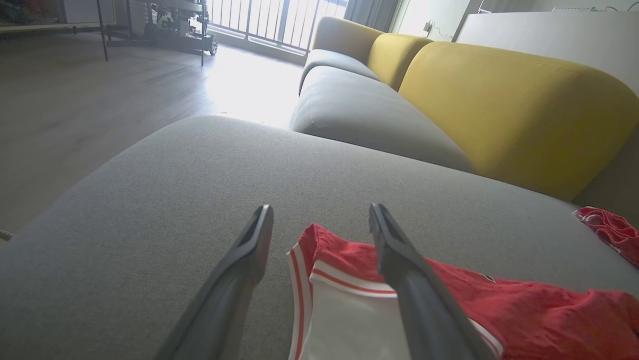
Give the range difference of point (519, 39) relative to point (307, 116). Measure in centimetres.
35.4
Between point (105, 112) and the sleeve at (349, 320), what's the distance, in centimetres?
138.5
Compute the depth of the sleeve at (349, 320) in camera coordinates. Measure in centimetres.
17.8
